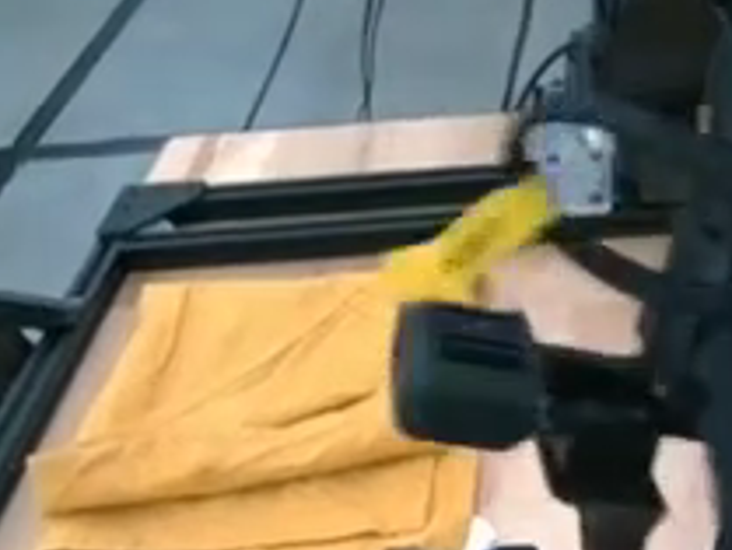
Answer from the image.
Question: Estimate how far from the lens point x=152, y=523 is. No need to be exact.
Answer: I'd say 62 centimeters.

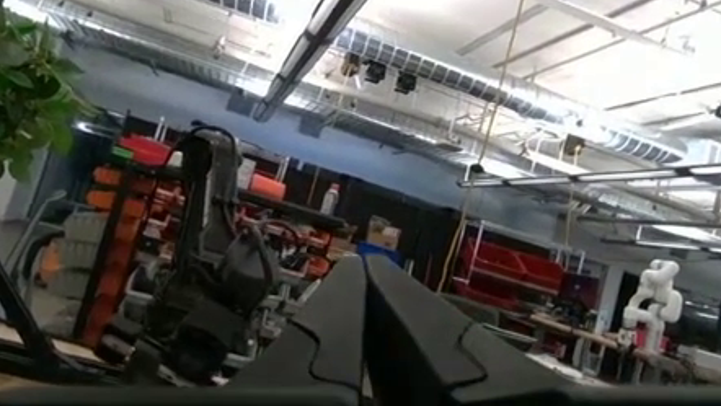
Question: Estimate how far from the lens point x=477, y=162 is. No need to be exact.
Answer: I'd say 529 centimeters.

